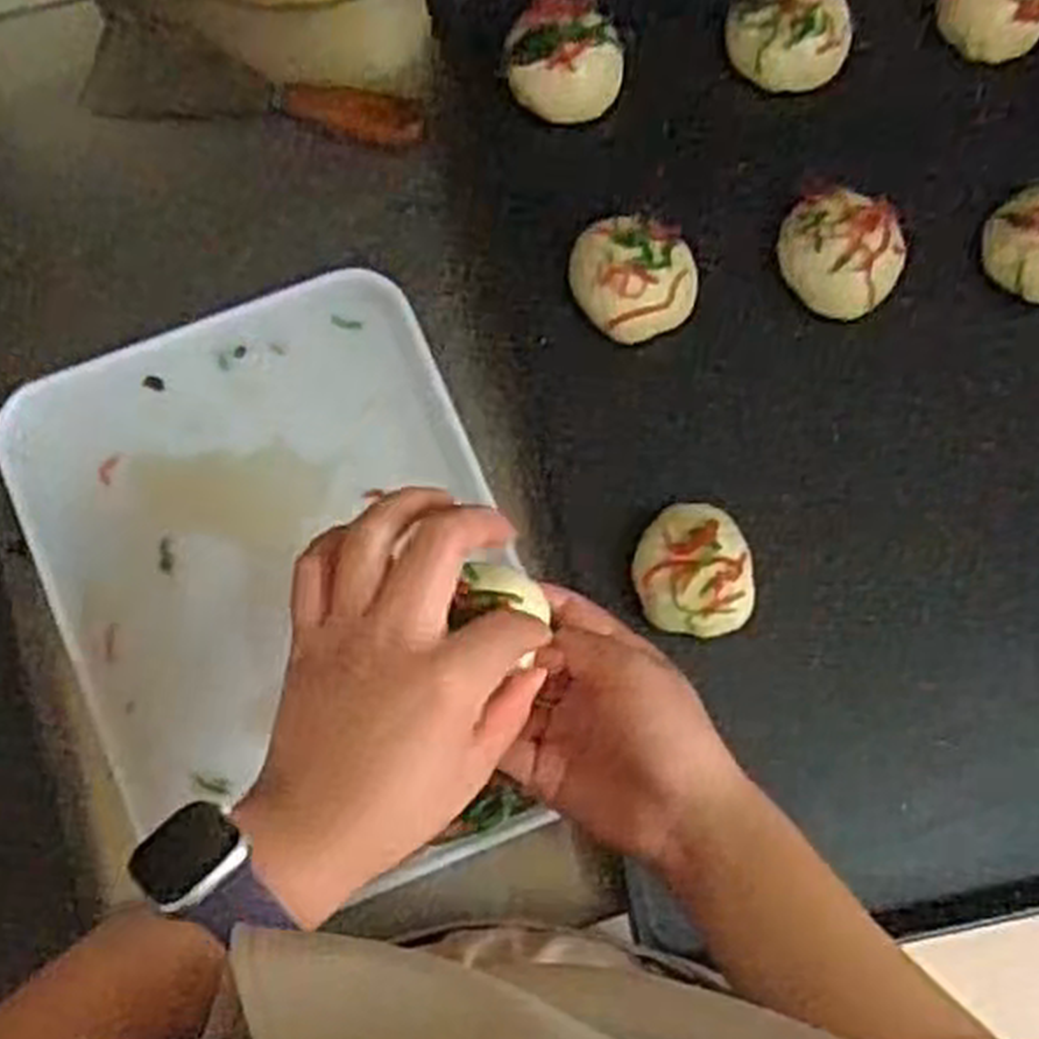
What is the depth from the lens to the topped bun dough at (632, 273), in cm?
66.0
